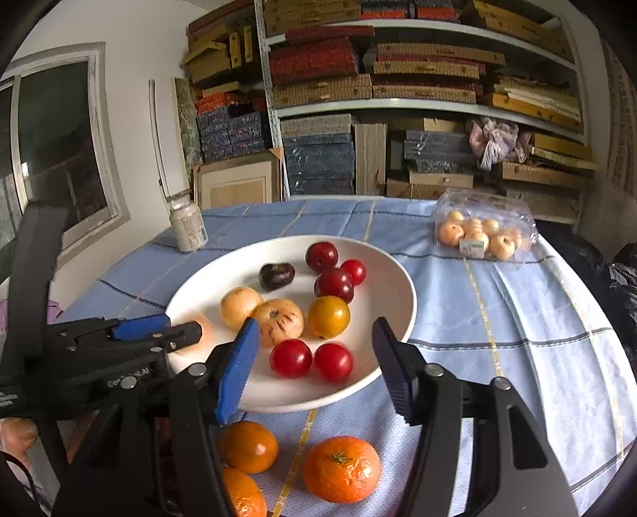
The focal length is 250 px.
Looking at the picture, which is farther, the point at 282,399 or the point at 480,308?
the point at 480,308

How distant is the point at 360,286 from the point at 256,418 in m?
0.18

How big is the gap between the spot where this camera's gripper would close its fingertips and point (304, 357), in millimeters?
54

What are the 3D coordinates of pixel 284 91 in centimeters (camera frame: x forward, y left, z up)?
(105.4, 16.1, 89.6)

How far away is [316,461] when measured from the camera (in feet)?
0.33

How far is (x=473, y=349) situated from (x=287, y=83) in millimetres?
1326

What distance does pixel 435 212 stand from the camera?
0.35m

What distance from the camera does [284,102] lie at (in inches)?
43.01

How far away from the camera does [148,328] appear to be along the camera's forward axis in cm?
17.0

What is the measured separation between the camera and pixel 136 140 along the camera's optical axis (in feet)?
3.28

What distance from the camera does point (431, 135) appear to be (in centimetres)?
99.0

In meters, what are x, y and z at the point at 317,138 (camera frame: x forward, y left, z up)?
(1.185, -0.015, 0.658)

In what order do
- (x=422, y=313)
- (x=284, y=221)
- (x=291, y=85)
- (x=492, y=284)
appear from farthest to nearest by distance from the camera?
(x=291, y=85) → (x=284, y=221) → (x=492, y=284) → (x=422, y=313)

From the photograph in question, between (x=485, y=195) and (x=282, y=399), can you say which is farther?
(x=485, y=195)

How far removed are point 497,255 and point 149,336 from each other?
0.41m

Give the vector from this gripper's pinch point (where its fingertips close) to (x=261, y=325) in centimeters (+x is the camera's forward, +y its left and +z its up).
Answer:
(7.0, 4.6, -1.7)

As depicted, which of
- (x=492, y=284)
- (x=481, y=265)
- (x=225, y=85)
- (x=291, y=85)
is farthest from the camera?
(x=225, y=85)

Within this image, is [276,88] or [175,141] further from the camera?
[175,141]

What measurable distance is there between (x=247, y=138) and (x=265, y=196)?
42.8 centimetres

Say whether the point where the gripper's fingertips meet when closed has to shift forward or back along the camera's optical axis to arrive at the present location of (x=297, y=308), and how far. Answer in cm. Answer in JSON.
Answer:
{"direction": "forward", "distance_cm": 8.0}

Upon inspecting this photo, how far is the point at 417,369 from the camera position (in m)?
0.08

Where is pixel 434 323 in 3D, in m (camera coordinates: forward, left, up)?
(0.216, -0.119, -0.061)

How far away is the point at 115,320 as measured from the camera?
0.15 meters

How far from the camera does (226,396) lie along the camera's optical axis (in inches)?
2.75

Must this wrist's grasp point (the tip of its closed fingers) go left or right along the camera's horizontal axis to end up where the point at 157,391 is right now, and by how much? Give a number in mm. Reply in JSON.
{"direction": "left", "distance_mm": 58}

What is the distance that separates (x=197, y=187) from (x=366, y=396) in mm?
1584

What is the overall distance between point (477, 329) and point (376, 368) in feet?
0.43
